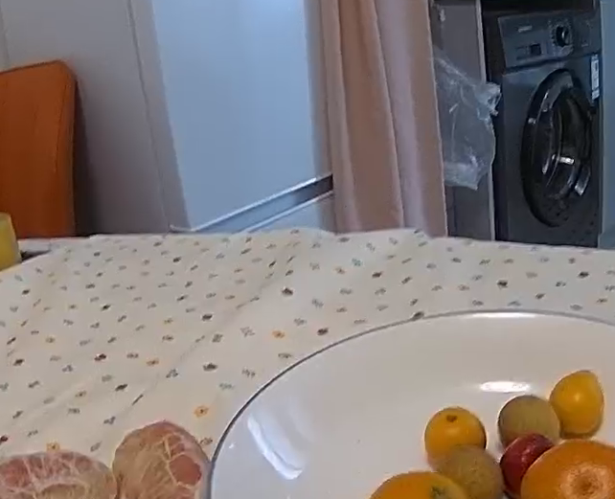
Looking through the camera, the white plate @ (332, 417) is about 29.8 cm away.
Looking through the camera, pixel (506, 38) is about 160.7 cm away.
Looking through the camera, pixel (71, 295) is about 51.7 cm away.
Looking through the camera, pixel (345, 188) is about 131.6 cm away.
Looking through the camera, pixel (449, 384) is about 31.3 cm away.
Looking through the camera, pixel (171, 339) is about 43.4 cm away.
